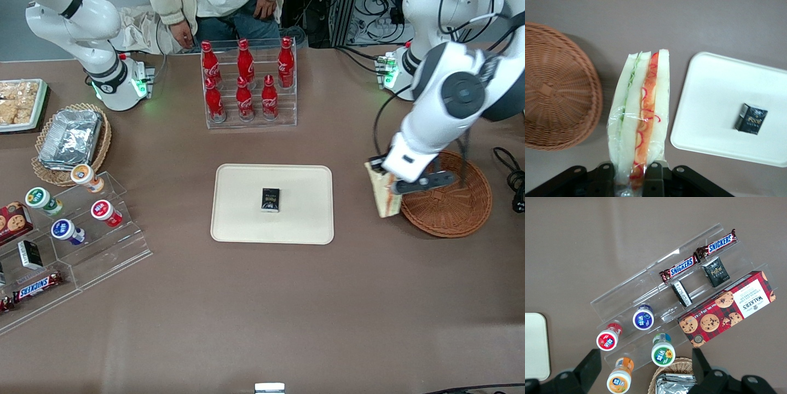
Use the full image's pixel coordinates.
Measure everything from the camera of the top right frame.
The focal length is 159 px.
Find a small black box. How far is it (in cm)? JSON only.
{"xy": [751, 119], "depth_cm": 39.9}
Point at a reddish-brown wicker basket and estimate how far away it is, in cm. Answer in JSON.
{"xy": [558, 85], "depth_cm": 38.4}
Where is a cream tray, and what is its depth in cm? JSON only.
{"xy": [717, 106], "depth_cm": 42.0}
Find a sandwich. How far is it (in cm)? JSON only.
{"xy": [640, 119], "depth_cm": 13.1}
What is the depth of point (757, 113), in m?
0.395
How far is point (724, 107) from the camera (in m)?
0.421
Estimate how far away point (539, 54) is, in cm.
36.2
